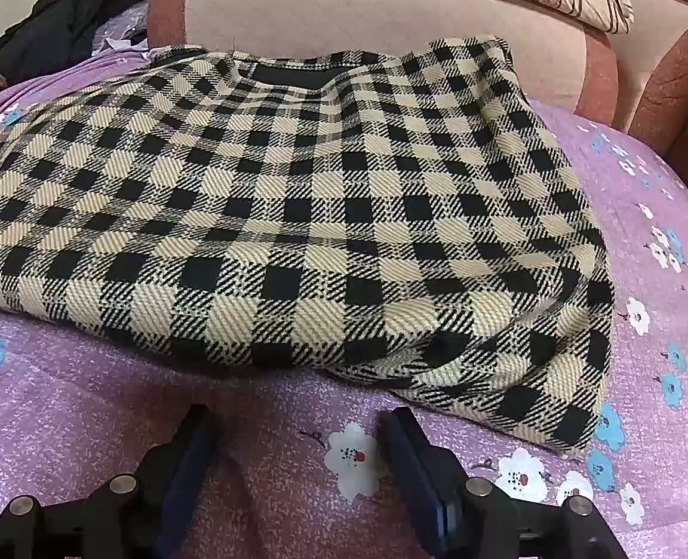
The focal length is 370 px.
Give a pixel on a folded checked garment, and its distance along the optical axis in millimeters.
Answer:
(281, 229), 145 millimeters

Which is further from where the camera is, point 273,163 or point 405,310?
point 273,163

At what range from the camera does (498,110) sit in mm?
187

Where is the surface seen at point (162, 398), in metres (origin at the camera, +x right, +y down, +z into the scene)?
(-0.065, 0.043, 0.116)

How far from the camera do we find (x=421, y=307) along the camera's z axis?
108mm

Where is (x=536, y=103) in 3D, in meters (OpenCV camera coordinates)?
(0.272, -0.248, 0.418)

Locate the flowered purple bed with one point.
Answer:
[665,277]

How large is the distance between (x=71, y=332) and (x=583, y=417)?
209 millimetres

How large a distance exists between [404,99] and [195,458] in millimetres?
224

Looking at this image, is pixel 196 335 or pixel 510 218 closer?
pixel 196 335

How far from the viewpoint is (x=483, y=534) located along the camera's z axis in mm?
56

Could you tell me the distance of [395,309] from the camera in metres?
0.11

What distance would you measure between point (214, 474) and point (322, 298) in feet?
0.22

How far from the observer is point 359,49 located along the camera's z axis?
0.46 meters

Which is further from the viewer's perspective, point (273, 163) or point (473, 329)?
point (273, 163)

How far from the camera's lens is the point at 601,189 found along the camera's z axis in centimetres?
26.9

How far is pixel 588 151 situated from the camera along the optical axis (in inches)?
12.87

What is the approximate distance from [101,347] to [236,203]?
0.281ft

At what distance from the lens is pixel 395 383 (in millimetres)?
119
